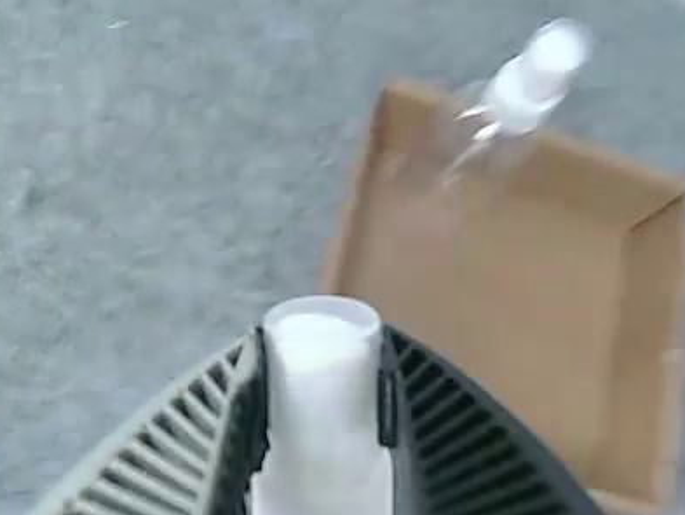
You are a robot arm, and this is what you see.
Query: Let me know the depth of the cardboard box seen at x=649, y=353. A rough figure will do. Say it as you would aloud.
Result: three hundred forty-five millimetres
Query: distance camera the capped bottle seen at x=516, y=100
A rough figure will do. Say it as you would aloud.
Result: two hundred eighty-four millimetres
Query: What's the range from the camera to the spot at x=196, y=42? A rough figure will do. Say it as you would aloud.
Result: three hundred thirty-two millimetres
Query: Find the depth of the spot at x=520, y=189. A rough figure will do. Say it as you would aloud.
Result: three hundred forty-four millimetres
Query: Let me know the depth of the spot at x=180, y=320. A rough figure will do. Say it as you would aloud.
Result: three hundred nine millimetres
Query: Looking at this photo, is the spot at x=358, y=173 or the spot at x=548, y=487 farther from where the picture was taken?
Result: the spot at x=358, y=173
Query: I want the one farther from the camera, the spot at x=361, y=180 or the spot at x=680, y=61.
Result: the spot at x=680, y=61
Query: Measure the straight-line distance from the cardboard box seen at x=649, y=353 to the capped bottle seen at x=516, y=100. A rough figure will do. Say it as you would aloud.
Result: one hundred thirty-six millimetres
